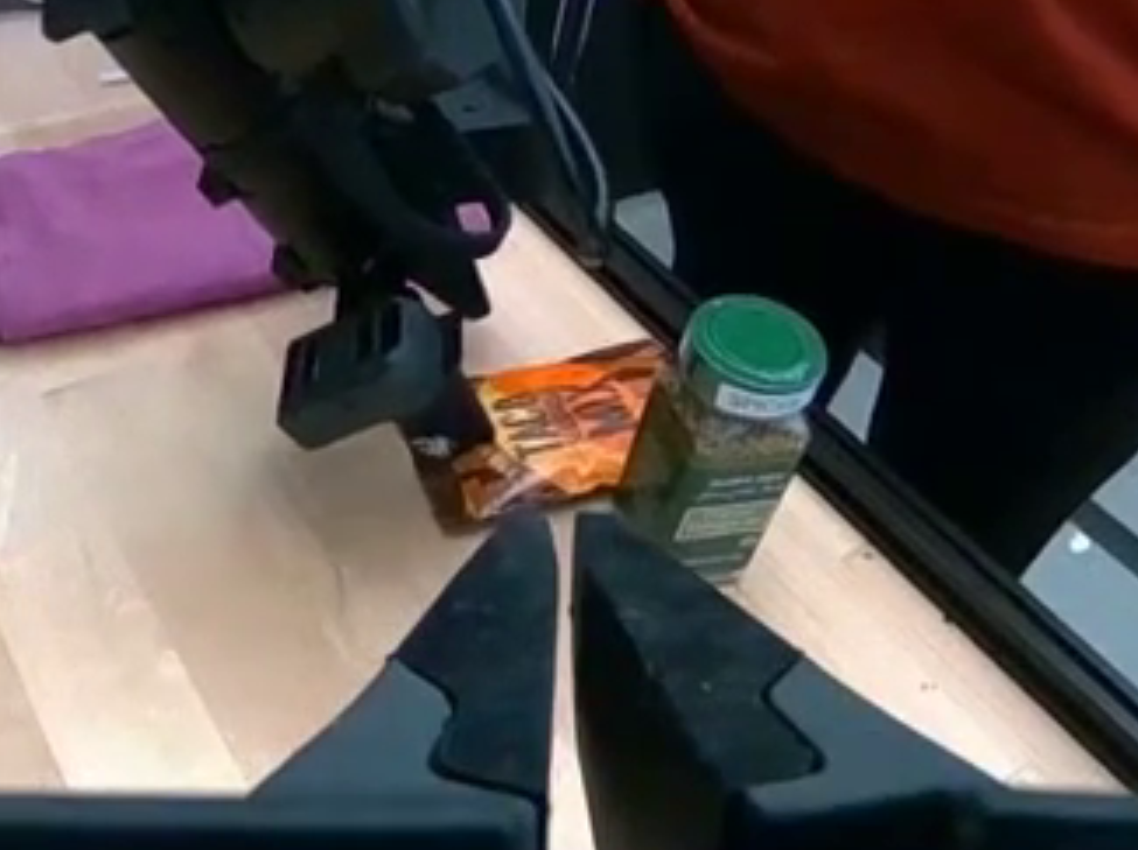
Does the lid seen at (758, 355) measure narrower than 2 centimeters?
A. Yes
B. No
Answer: B
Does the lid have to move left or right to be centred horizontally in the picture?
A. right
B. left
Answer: B
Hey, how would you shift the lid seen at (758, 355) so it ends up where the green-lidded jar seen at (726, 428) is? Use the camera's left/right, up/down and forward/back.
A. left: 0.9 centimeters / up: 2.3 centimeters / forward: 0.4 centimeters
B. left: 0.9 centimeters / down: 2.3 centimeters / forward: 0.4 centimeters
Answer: B
